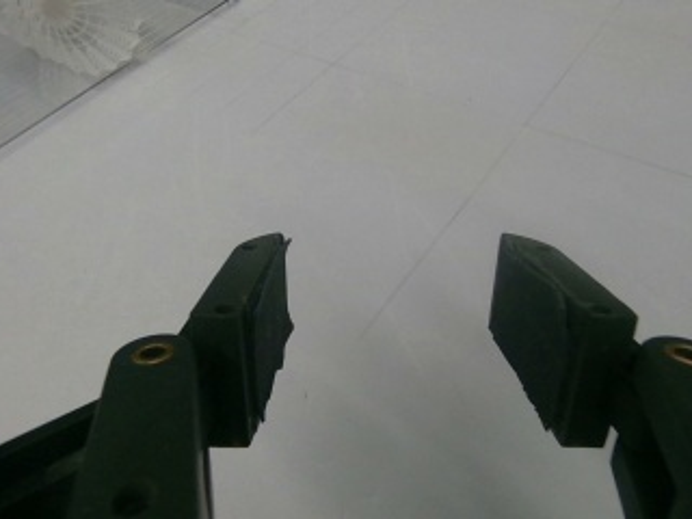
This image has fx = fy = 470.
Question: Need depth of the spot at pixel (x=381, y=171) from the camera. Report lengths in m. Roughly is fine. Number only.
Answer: 0.22

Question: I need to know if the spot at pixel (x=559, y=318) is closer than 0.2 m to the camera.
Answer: Yep

